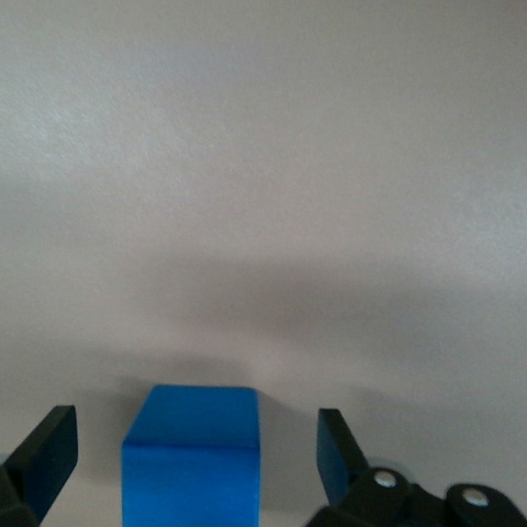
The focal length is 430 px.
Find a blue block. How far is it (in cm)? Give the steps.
Pixel: (193, 452)
Endpoints: (121, 456), (260, 456)
Apparent size = 260 - 121 = 139 px
Real size: about 4.8 cm
Distance from the camera = focal length * real size / apparent size = 430 * 4.8 / 139 = 14.8 cm
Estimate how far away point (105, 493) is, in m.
0.203
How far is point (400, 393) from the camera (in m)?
0.193
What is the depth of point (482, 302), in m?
0.187
